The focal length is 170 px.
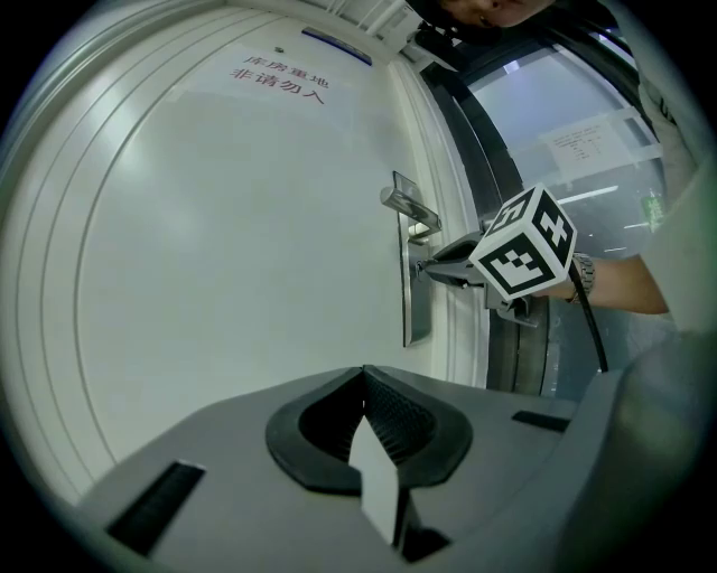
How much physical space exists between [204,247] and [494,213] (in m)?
0.757

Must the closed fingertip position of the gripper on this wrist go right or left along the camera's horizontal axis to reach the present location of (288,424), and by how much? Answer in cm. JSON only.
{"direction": "left", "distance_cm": 3.4}

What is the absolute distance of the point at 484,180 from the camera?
19.70 inches

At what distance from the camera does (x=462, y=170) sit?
0.465 m

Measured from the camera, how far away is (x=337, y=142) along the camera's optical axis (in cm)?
22.8

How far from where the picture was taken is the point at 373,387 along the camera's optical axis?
0.297 feet

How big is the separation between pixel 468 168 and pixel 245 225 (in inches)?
30.10

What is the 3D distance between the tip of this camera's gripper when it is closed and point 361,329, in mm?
111

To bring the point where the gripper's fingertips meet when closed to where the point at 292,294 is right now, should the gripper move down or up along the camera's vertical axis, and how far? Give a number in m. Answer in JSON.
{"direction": "up", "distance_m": 0.043}

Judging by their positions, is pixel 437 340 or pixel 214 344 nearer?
pixel 214 344

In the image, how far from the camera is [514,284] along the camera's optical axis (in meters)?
0.123

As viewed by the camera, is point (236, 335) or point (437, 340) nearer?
point (236, 335)

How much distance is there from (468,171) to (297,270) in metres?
0.729

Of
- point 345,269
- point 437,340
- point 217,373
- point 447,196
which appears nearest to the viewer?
point 217,373

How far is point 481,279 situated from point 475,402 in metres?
0.140

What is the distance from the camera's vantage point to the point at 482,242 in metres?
0.139

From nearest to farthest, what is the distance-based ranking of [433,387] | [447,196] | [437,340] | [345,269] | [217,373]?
[433,387]
[217,373]
[345,269]
[437,340]
[447,196]

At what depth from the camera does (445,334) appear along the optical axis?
0.963ft

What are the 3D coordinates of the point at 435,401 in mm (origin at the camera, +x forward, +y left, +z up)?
(62, -33, -51)

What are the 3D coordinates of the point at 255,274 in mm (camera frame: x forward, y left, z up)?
(157, 106, 11)

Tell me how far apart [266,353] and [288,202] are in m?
0.172

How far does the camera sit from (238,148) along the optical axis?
14.5cm

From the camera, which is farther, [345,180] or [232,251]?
[345,180]

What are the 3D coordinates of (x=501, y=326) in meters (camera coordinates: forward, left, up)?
(0.440, -0.450, -0.130)

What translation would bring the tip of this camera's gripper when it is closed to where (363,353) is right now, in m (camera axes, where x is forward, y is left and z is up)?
(0.109, 0.004, -0.038)

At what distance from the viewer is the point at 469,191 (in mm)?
489

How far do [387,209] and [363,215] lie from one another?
55 mm
